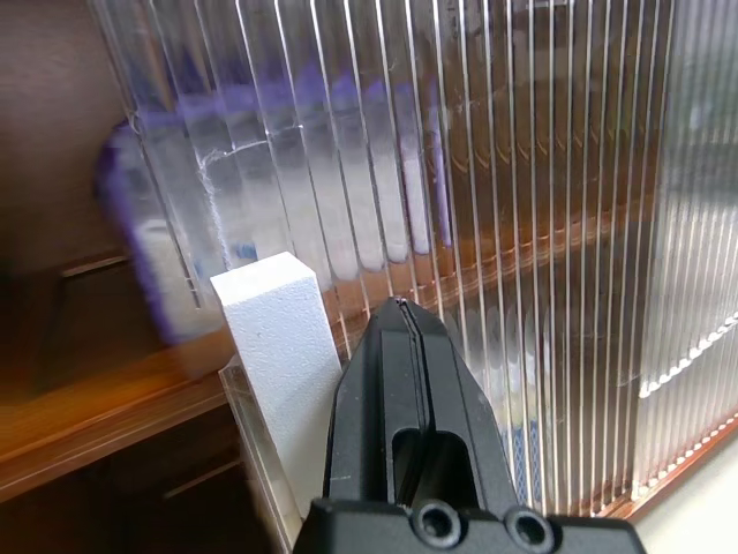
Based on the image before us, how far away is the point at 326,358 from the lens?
89 mm

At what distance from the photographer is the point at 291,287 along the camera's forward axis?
0.085m

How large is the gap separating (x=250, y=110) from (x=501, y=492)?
0.117m

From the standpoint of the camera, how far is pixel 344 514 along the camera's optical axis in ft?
0.164

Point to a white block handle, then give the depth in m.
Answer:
[278, 335], 0.086 m

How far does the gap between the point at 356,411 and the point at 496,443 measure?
0.021 metres

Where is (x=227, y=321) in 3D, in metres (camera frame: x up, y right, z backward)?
(-0.008, -0.026, -0.083)

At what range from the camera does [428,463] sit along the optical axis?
0.222 ft

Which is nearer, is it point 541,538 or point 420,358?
point 541,538

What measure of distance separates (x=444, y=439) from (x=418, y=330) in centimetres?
2.6

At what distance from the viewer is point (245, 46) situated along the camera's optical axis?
0.416 ft

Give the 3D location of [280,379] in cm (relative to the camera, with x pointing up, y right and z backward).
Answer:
(-1.9, -1.7, -8.7)

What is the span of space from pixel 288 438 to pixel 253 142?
86 mm

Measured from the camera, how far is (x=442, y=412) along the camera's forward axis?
0.069 meters

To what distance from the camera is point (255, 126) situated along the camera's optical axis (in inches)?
5.24

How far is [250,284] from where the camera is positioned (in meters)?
0.089

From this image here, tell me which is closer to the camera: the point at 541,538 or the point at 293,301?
the point at 541,538
